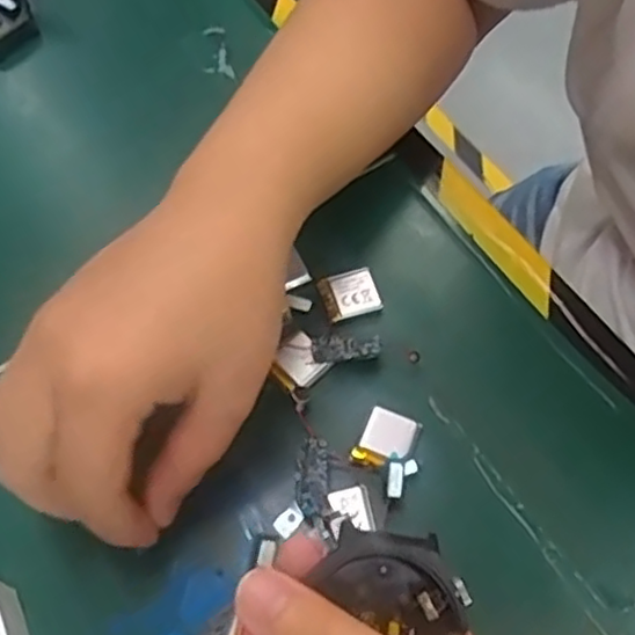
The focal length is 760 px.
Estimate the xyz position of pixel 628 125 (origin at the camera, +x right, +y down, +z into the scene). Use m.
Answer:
(0.128, -0.079, 0.307)

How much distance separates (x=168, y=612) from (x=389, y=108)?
21.6cm

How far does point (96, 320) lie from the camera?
0.236 m

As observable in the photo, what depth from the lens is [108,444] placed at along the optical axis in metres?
0.234

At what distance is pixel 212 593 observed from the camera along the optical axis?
27.6 centimetres

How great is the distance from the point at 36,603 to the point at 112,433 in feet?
0.284

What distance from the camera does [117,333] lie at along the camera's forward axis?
234 millimetres

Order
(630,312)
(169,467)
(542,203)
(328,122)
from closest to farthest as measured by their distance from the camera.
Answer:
1. (169,467)
2. (328,122)
3. (630,312)
4. (542,203)

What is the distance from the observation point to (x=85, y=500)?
0.245 m

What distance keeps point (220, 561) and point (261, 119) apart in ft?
0.549

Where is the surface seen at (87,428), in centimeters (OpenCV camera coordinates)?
(-6.8, 3.3, 23.0)

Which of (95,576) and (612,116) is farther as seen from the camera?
(612,116)

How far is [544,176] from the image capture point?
53.4 cm

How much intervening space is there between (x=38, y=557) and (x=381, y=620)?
0.137 meters

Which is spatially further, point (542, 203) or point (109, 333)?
point (542, 203)

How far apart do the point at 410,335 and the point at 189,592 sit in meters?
0.180

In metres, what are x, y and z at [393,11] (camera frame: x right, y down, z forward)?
(0.032, -0.130, 0.318)

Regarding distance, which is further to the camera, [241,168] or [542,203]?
[542,203]

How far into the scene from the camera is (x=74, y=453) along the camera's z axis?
0.771ft

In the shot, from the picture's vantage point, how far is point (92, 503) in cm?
24.5

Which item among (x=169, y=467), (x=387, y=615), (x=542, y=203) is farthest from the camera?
(x=542, y=203)

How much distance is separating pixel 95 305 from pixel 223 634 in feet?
0.341

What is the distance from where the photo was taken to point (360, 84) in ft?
1.011
